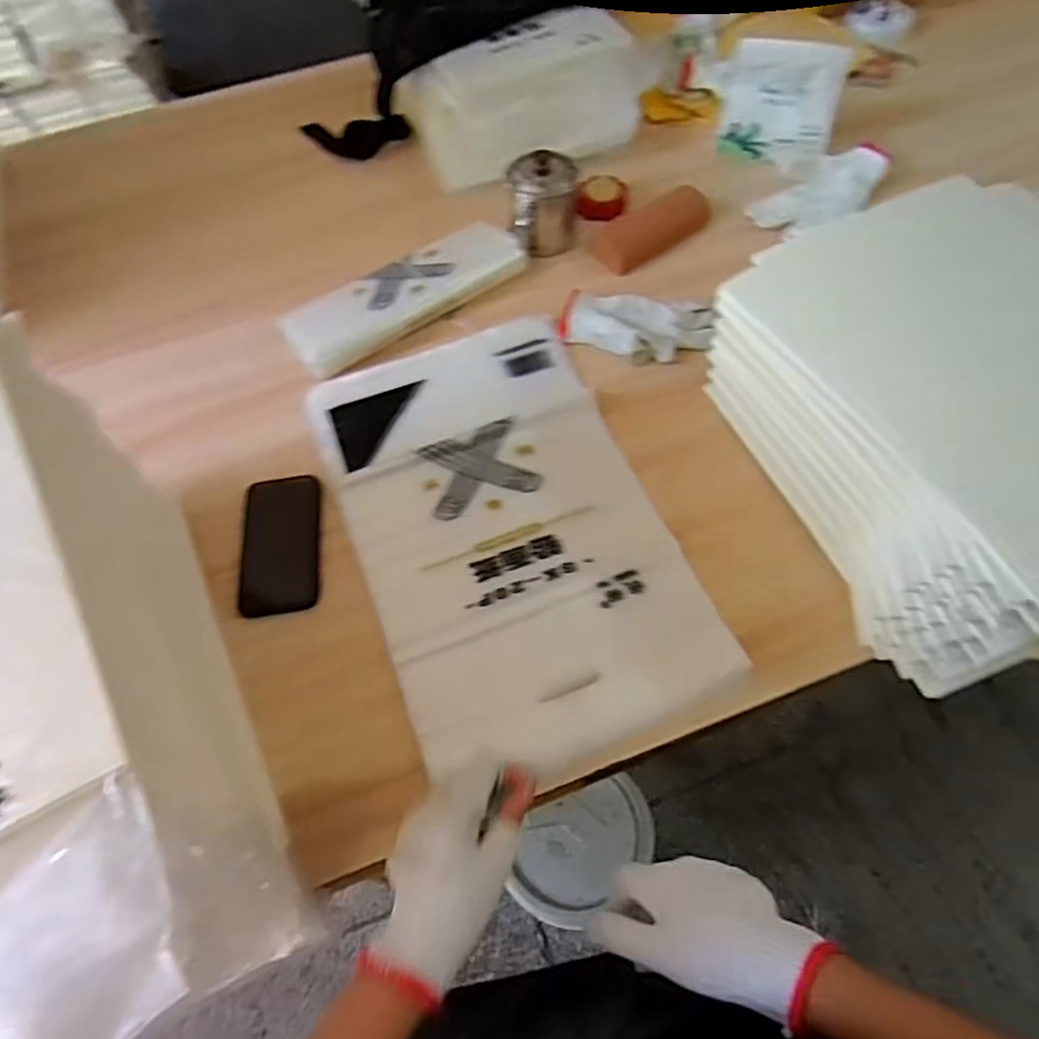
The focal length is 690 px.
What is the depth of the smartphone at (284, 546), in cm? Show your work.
Edge pixels: (281, 478), (278, 615)
True span parallel to the image plane ≈ 13.6 cm
Span in the image = sqrt((281 - 278)^2 + (615 - 478)^2) = 137 px
Depth = focal length * true span / span in the image = 690 * 13.6 / 137 = 68.5 cm
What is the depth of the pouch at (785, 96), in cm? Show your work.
Edge pixels: (720, 85), (844, 85)
True span parallel to the image plane ≈ 16.2 cm
Span in the image = 844 - 720 = 124 px
Depth = focal length * true span / span in the image = 690 * 16.2 / 124 = 90.1 cm
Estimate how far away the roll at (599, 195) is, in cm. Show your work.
Edge pixels: (576, 198), (628, 198)
True span parallel to the image plane ≈ 6.9 cm
Span in the image = 628 - 576 = 52 px
Depth = focal length * true span / span in the image = 690 * 6.9 / 52 = 91.6 cm
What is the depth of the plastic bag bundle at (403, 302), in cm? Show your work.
Edge pixels: (294, 353), (519, 239)
True span parallel to the image plane ≈ 29.9 cm
Span in the image = sqrt((519 - 294)^2 + (353 - 239)^2) = 252 px
Depth = focal length * true span / span in the image = 690 * 29.9 / 252 = 81.9 cm
